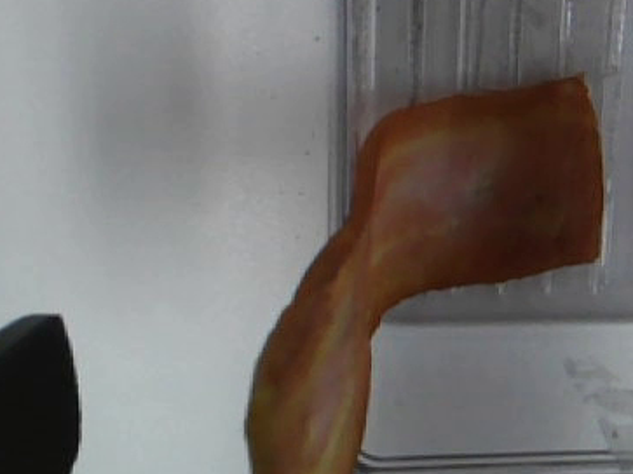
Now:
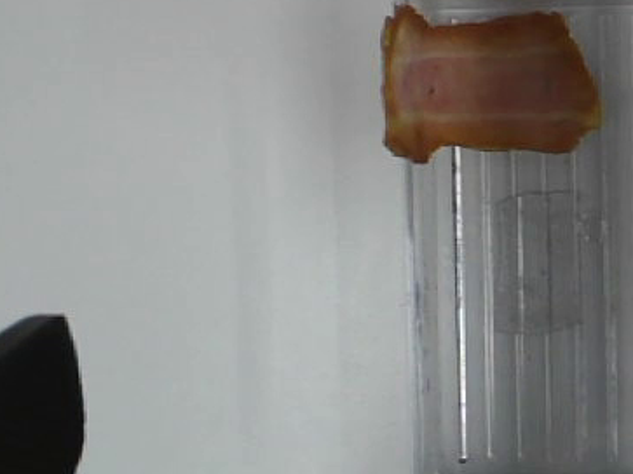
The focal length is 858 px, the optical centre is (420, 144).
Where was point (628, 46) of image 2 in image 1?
out of view
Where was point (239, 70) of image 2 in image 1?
out of view
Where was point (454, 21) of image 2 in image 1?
out of view
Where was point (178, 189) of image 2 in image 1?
out of view
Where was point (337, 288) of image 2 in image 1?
[201, 1]
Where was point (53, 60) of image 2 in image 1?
out of view
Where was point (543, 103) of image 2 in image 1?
out of view
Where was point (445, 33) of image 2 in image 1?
out of view
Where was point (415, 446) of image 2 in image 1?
hidden
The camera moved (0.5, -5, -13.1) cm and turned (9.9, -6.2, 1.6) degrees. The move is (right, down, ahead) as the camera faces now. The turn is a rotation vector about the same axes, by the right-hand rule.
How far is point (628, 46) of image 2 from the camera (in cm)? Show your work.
Match in image 1: out of view, so can't triangulate
Estimated depth ≈ 30.6 cm
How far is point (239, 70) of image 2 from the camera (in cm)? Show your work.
Match in image 1: out of view, so can't triangulate
Estimated depth ≈ 30.8 cm
